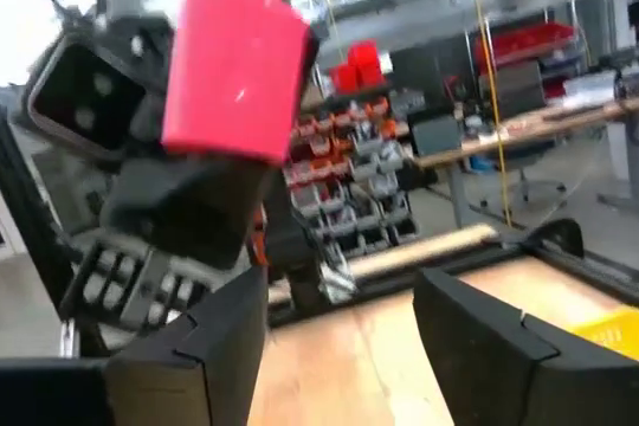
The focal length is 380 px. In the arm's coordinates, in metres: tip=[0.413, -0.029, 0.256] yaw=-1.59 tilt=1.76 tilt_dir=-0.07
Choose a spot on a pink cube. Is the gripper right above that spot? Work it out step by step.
Pink cube: at (237, 72)
Spot straight below the gripper: (339, 280)
Error right in the image ≈ -0.012 m
Error up in the image ≈ -0.005 m, after correcting for the viewing angle (in raw pixels, the point is above the landing spot)
Image right, in the arm's axes = (cos(yaw), sin(yaw)) = (cos(-1.59), sin(-1.59)) = (-0.019, -1.000)
Image up, in the arm's axes = (-sin(yaw), cos(yaw)) = (1.000, -0.019)
Move = error right · image right + error up · image up = -0.012 · (-0.019, -1.000) + (-0.005) · (1.000, -0.019) = (-0.005, 0.012) m
Goal = tip + move = (0.413, -0.029) + (-0.005, 0.012) = (0.408, -0.017) m
Length of the move = √((-0.005)² + 0.012²) = 0.013 m
Lined up (within 0.02 m)? 0.013 < 0.02, so yes
